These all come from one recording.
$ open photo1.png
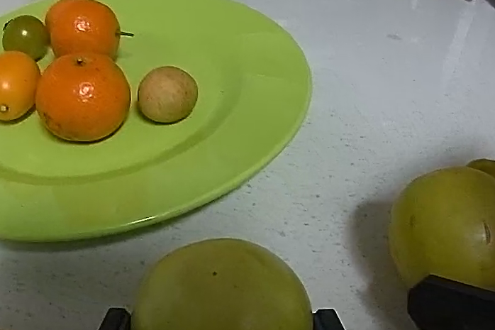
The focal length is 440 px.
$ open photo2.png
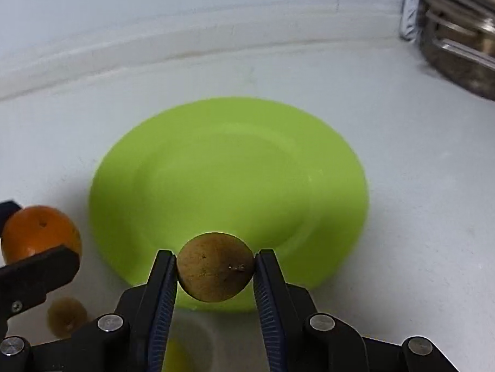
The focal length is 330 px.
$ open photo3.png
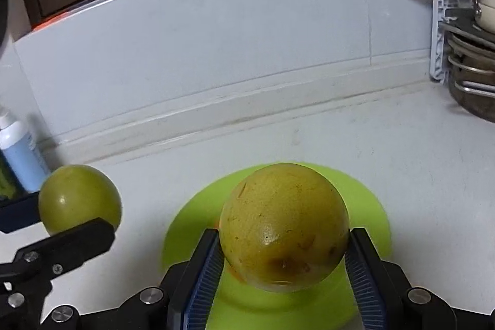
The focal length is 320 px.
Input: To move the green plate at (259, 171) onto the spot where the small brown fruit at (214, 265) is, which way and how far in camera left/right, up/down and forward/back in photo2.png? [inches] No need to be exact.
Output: left by 2, then down by 1, then back by 7
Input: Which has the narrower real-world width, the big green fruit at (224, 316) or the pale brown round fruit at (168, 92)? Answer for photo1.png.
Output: pale brown round fruit
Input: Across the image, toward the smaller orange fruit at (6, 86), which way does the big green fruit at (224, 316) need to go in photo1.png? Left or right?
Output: left
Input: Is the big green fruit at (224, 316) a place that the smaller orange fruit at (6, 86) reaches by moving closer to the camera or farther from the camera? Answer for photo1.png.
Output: closer
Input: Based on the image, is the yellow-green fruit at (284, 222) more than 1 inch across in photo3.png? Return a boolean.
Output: True
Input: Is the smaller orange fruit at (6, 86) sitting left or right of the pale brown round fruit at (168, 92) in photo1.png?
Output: left
